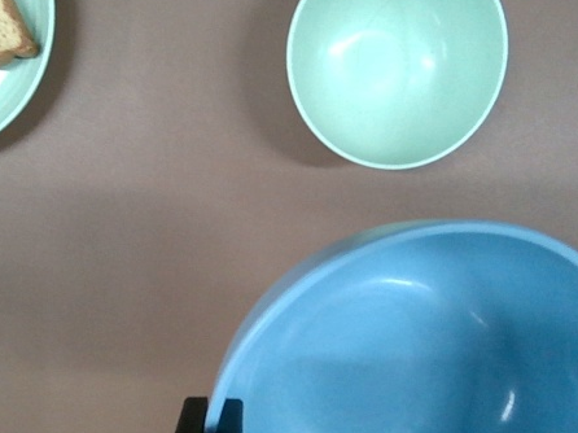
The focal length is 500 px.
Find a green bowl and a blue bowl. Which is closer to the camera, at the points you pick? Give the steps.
Green bowl: at (397, 48), depth ≈ 34.5 cm
Blue bowl: at (456, 363), depth ≈ 18.4 cm
Depths: 18.4 < 34.5
Answer: blue bowl
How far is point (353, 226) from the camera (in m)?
0.379
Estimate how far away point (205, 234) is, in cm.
37.6
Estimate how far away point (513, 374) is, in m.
0.175
